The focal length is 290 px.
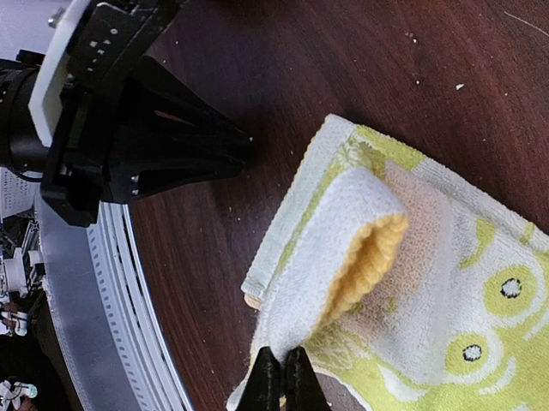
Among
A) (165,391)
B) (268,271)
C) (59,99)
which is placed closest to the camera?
(59,99)

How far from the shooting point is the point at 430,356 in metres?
0.11

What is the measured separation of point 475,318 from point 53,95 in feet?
0.66

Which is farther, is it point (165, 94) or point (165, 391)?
point (165, 391)

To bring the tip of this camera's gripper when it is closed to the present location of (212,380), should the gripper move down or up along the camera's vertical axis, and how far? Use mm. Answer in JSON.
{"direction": "down", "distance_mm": 94}

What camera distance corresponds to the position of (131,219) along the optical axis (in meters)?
0.27

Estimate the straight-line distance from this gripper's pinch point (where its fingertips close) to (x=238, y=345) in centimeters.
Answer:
11.4

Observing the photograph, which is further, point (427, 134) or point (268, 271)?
point (268, 271)

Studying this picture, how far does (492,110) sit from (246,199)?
151mm

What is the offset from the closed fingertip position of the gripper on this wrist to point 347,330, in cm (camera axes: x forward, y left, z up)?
(3.5, -3.1, -0.6)

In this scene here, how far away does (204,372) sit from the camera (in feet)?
0.70

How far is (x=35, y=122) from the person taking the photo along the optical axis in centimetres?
8.6

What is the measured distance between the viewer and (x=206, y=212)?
205mm

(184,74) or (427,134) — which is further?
(184,74)

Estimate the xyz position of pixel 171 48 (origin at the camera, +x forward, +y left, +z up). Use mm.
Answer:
(236, 102, 147)

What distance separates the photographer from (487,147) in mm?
109

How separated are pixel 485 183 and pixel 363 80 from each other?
82 millimetres

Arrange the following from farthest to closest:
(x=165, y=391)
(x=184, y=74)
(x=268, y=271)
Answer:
(x=165, y=391)
(x=184, y=74)
(x=268, y=271)

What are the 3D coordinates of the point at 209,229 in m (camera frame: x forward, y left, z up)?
(0.203, 0.049, -0.018)

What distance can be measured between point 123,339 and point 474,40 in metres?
0.42

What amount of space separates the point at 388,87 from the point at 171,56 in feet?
0.66

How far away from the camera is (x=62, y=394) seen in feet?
1.91

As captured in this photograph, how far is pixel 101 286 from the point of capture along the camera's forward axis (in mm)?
315

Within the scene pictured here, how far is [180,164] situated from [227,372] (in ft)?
0.54

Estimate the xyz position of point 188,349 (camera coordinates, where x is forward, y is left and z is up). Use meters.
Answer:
(0.224, 0.079, -0.127)

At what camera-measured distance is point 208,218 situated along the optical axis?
0.20m

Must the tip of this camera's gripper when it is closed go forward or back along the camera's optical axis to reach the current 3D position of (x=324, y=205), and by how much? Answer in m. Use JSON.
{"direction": "back", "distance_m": 0.018}
